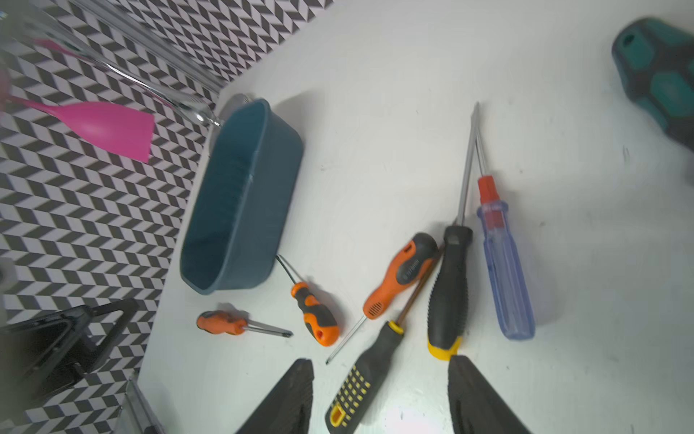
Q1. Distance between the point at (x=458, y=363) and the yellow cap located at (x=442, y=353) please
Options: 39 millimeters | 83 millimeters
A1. 83 millimeters

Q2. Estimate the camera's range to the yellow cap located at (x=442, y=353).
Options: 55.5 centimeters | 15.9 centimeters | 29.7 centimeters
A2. 15.9 centimeters

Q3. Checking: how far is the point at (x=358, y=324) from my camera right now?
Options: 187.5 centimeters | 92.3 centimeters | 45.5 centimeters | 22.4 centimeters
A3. 22.4 centimeters

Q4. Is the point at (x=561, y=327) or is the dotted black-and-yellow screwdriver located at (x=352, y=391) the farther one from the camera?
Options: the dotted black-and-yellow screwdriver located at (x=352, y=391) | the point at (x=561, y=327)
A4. the dotted black-and-yellow screwdriver located at (x=352, y=391)

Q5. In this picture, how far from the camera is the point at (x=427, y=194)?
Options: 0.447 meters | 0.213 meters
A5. 0.213 meters

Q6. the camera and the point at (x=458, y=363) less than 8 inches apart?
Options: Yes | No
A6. Yes

